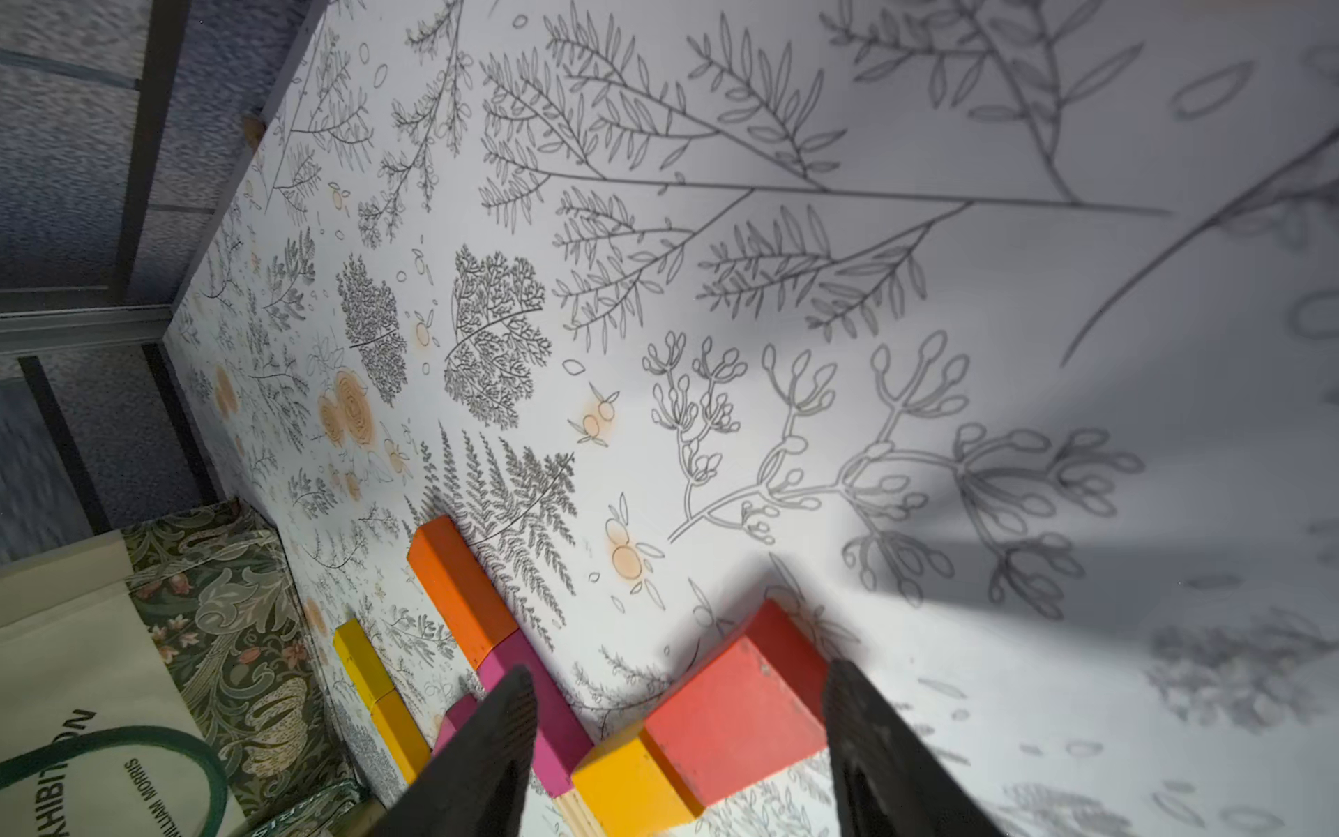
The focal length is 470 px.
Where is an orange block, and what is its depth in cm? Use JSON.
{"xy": [453, 579], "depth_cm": 20.2}
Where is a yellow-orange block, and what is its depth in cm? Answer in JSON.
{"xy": [356, 652], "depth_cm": 33.6}
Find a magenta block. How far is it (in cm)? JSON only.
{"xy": [565, 745], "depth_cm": 18.7}
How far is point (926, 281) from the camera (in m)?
0.09
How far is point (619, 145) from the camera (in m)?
0.12
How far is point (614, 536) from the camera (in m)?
0.15
